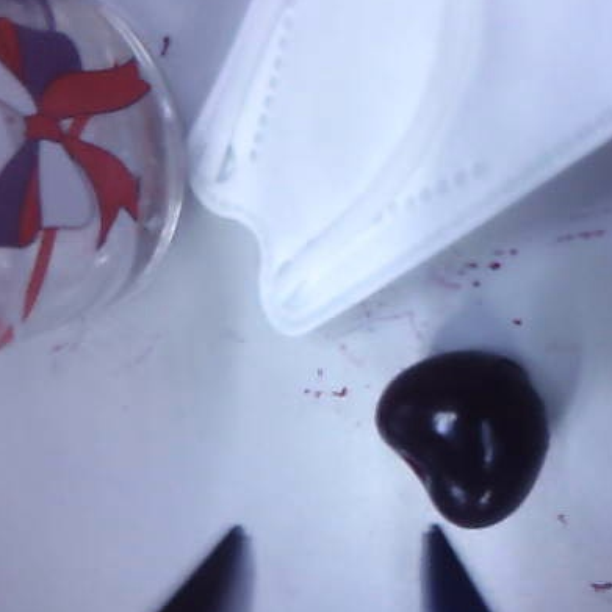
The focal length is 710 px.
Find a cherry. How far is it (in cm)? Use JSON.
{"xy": [465, 434], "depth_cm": 11.8}
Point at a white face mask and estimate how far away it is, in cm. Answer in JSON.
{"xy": [520, 54], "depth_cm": 10.0}
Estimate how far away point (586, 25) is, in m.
0.093
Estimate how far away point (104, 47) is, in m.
0.136
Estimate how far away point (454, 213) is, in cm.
11.2
